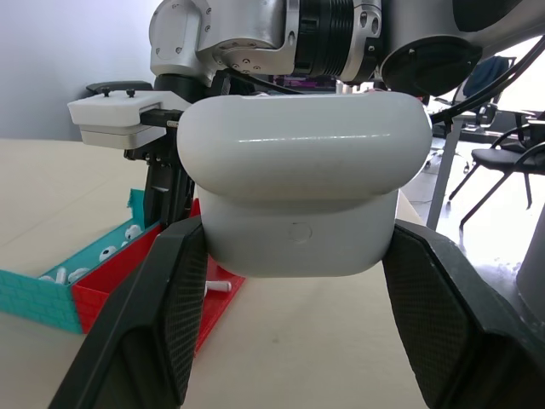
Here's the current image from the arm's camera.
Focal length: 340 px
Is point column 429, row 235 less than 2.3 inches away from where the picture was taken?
No
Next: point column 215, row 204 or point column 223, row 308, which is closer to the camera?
Point column 215, row 204
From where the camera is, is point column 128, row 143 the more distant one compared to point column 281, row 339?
No
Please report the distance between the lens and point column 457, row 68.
About 8.8 inches
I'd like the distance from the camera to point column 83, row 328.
About 8.7 inches
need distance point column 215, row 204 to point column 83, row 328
About 7.6 inches
